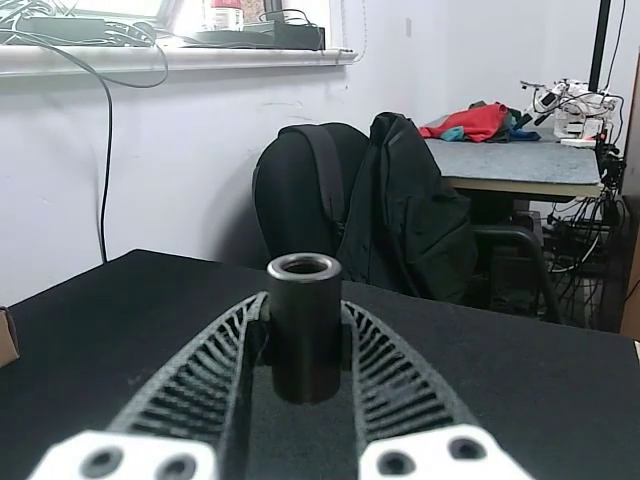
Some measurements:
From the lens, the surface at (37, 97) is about 19.8 inches away.
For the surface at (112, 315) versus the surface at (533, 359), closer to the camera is the surface at (533, 359).
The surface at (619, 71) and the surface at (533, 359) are 77.9 inches apart.
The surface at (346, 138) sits 35.0 inches from the camera.
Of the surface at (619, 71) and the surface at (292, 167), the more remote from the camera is the surface at (619, 71).
